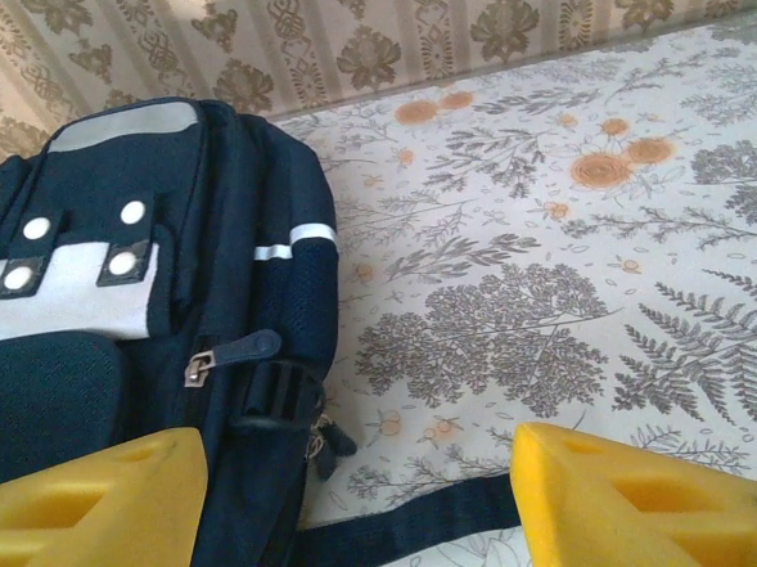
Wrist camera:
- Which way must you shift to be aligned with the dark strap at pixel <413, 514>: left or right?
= right
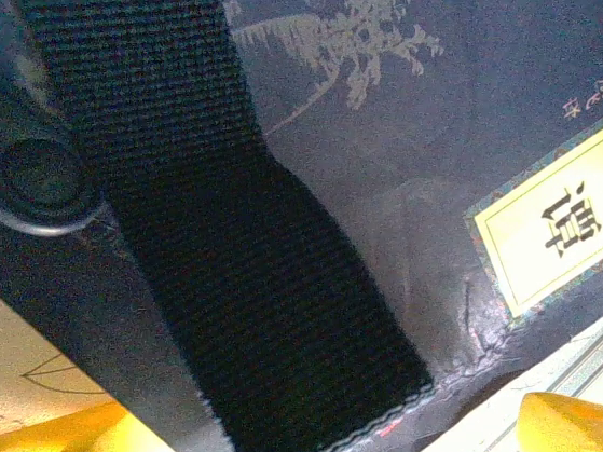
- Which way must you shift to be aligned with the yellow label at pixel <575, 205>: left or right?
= right
